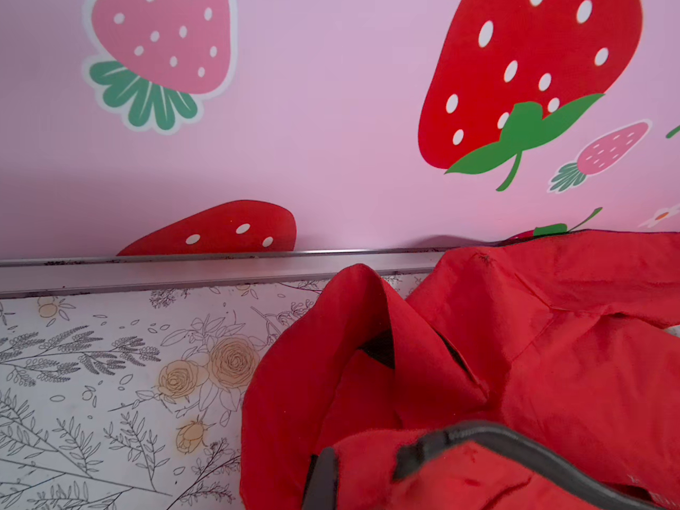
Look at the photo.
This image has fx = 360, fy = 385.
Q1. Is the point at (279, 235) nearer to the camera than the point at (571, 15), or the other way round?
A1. The point at (571, 15)

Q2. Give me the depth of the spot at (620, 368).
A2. About 35.6 cm

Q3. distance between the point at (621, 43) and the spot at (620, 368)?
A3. About 28.7 cm

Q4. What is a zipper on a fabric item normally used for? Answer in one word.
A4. Fastening

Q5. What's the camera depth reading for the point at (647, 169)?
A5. About 39.7 cm

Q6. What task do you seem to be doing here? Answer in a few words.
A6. Possibly handling a fabric item

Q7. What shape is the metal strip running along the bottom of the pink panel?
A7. It is long, straight and narrow.

